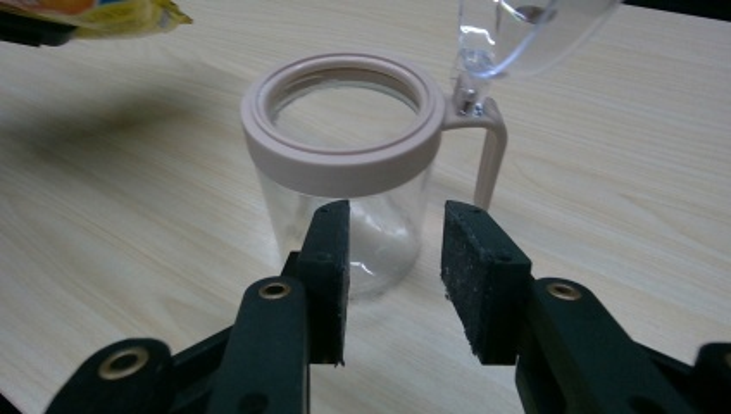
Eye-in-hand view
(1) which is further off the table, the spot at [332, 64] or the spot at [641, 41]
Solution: The spot at [332, 64]
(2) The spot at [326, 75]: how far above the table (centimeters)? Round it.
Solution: 9 centimetres
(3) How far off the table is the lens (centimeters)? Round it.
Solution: 17 centimetres
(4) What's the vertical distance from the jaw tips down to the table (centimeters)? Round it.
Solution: 9 centimetres
